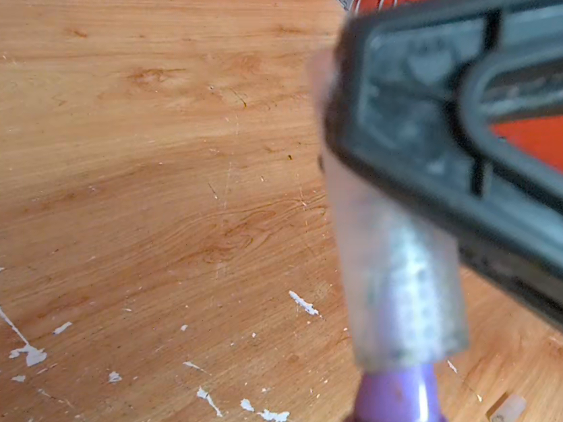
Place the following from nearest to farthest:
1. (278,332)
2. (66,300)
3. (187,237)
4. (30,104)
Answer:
1. (66,300)
2. (278,332)
3. (187,237)
4. (30,104)

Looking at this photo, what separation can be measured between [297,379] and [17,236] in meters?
0.203

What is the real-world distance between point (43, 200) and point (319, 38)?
16.50 inches

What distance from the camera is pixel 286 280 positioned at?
1.230 ft

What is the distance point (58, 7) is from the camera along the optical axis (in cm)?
50.7

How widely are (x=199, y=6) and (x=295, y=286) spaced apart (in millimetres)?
370

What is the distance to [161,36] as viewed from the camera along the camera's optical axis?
0.533 m

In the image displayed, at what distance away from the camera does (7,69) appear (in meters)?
0.435

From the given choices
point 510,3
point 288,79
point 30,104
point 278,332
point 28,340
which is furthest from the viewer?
point 288,79

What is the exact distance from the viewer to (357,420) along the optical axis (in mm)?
56

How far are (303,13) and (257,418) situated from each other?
21.20 inches

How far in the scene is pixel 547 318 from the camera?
6.7 centimetres

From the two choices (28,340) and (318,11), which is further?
(318,11)

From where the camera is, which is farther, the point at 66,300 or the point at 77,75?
the point at 77,75

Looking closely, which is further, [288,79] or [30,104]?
[288,79]

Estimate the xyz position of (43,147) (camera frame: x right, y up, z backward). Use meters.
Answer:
(-0.171, 0.040, -0.393)

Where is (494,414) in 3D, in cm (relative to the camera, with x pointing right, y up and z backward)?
(17.7, -15.8, -33.7)

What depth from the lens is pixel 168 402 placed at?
11.43 inches

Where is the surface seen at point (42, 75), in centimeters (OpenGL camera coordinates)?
(-19.0, 10.1, -44.3)

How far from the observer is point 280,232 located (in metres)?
0.406

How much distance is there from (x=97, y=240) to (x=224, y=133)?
0.534ft

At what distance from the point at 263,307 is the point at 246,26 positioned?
37.2 centimetres

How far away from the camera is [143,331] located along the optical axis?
0.318 metres
